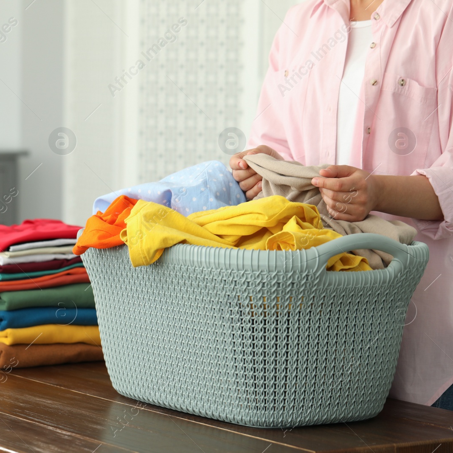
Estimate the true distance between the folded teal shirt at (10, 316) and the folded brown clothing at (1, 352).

0.2 feet

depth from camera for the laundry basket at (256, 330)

5.0 feet

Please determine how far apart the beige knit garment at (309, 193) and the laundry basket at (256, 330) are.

1.0 feet

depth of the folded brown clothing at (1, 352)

6.3 feet

